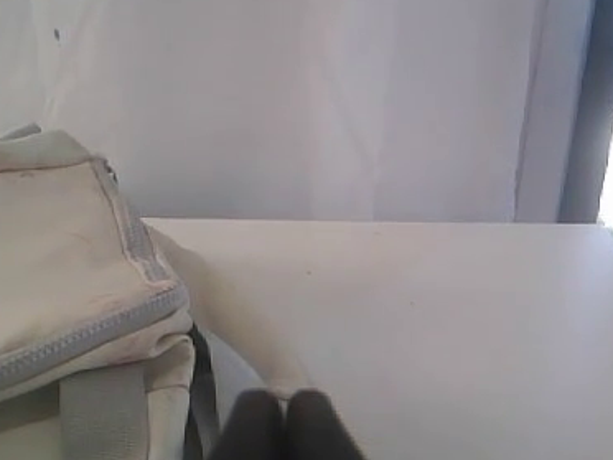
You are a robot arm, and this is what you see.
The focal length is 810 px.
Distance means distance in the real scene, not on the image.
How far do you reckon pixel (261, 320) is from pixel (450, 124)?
33.4 cm

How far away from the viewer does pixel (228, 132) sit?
79.2 cm

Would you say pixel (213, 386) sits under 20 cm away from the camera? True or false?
False

